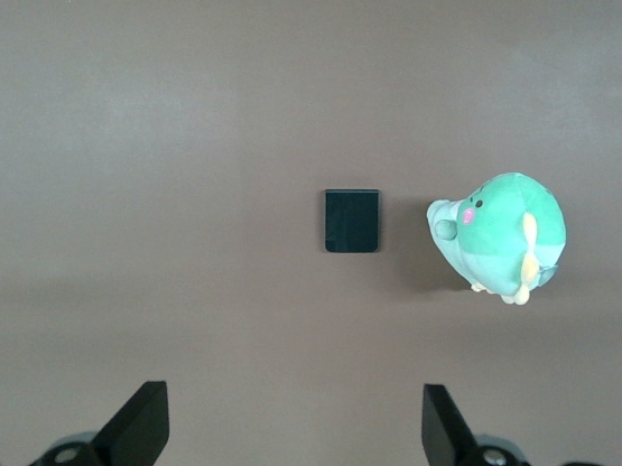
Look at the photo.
how far away is the surface at (230,208) from the camera in this shot
Answer:
23.6 in.
Depth of the surface at (113,248) from the viewer?
Answer:
24.2 in.
I'm wondering how far the surface at (230,208) is from the surface at (581,227).
Answer:
18.9 in.
Kindly provide the distance between the surface at (44,288) and the surface at (331,118).
Answer:
18.6 in.
In this image, is the surface at (331,118) over 56 in away from the camera?
Answer:
Nope.
Distance between the surface at (404,318) and the surface at (113,248) please
Answer:
16.5 in.
